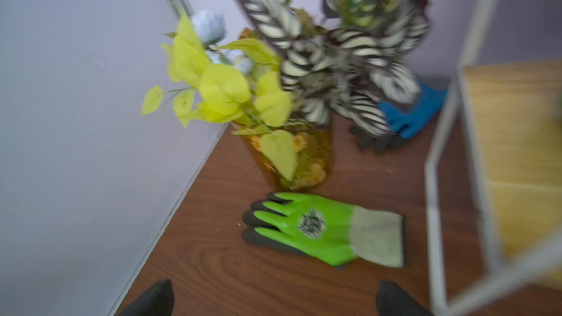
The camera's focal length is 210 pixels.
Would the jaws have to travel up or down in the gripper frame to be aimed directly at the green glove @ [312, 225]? down
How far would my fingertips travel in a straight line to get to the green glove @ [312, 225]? 0.24 meters
